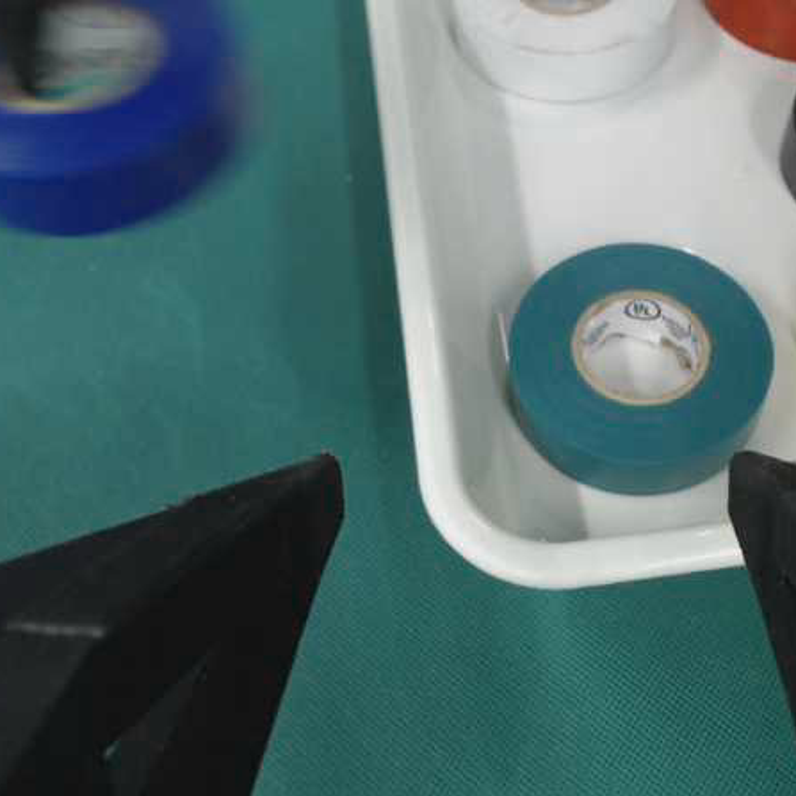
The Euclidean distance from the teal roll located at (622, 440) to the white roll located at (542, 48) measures 15cm.
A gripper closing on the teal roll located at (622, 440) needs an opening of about 7cm.
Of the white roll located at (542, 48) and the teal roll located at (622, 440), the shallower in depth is the teal roll.
